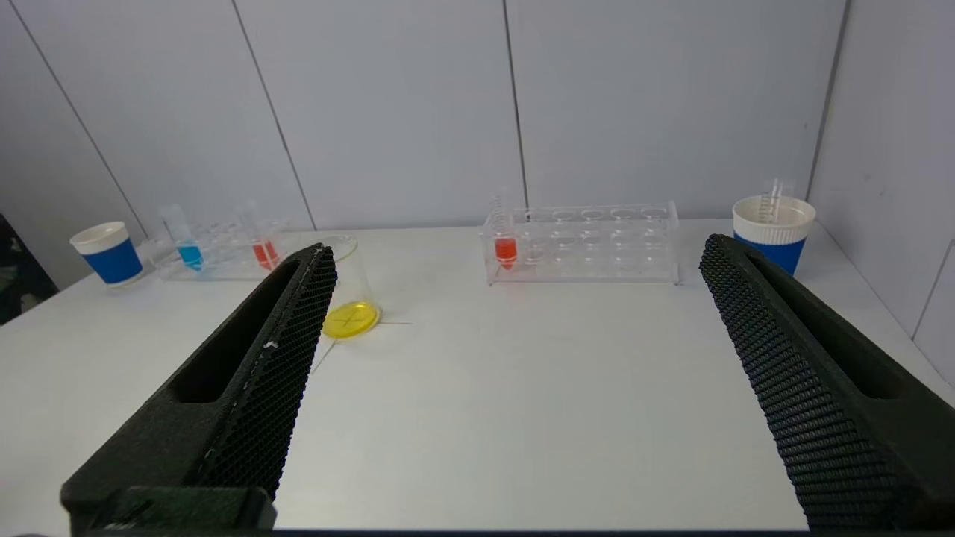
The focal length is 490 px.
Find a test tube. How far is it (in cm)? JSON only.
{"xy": [174, 218], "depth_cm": 74.1}
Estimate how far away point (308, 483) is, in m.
0.418
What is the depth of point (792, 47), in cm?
58.8
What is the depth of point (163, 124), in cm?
84.1
